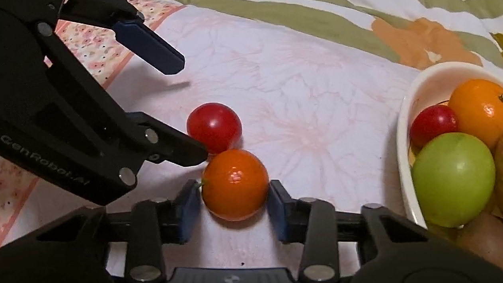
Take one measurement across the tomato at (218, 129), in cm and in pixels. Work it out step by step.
Actual span: about 3.1 cm
Endpoints: (195, 109), (235, 144)
Apparent span = sqrt((235 - 195)^2 + (144 - 109)^2) = 53 px
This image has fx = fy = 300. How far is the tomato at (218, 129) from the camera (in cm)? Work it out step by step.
Distance = focal length * actual span / apparent span = 300 * 3.1 / 53 = 17.5 cm
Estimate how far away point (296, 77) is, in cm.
21.9
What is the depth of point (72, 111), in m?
0.090
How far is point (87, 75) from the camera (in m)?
0.104
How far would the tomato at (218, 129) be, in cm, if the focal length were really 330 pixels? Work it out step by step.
Distance = focal length * actual span / apparent span = 330 * 3.1 / 53 = 19.3 cm
